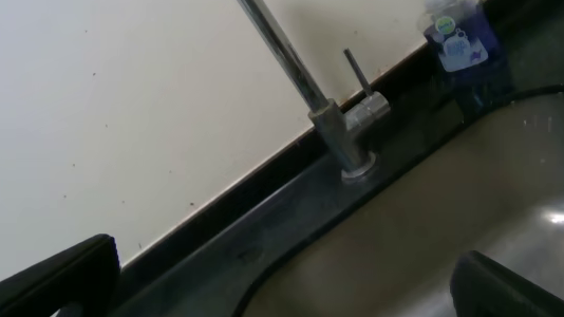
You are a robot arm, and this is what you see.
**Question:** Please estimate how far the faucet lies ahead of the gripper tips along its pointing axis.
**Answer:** around 29.3cm

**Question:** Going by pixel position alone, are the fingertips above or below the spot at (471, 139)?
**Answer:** below

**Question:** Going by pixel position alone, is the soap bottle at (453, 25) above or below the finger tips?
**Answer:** above

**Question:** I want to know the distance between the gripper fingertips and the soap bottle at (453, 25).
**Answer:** around 42.8cm

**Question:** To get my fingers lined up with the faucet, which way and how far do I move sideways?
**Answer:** right 5.8cm

